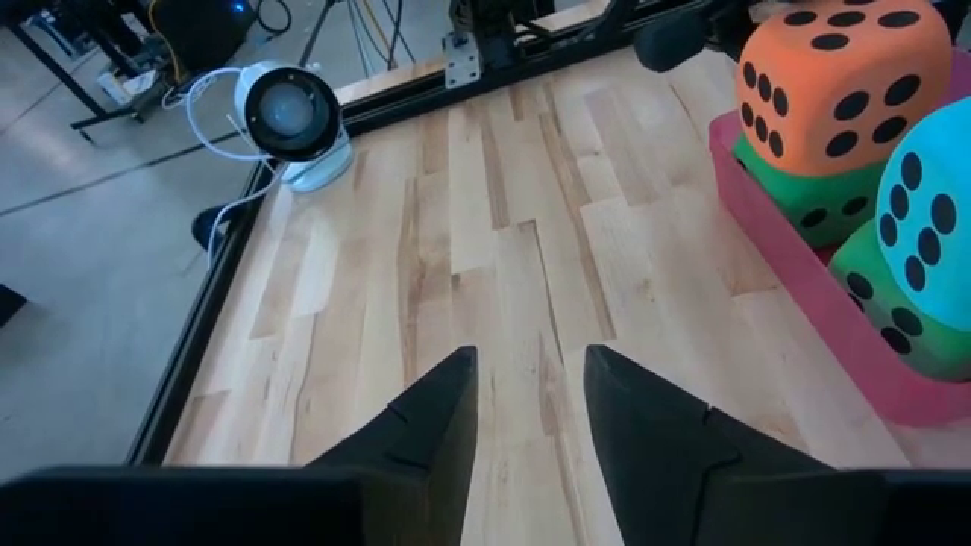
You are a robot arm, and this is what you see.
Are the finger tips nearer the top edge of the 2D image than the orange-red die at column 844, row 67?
no

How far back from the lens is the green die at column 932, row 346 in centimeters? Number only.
23.8

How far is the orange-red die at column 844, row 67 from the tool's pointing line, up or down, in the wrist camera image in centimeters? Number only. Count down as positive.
-7.2

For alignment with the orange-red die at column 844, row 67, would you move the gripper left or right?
right

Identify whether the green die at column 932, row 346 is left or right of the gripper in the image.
right

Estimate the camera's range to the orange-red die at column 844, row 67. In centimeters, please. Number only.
25.6

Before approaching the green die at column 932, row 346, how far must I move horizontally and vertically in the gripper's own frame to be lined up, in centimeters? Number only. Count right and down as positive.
20.6, 5.8

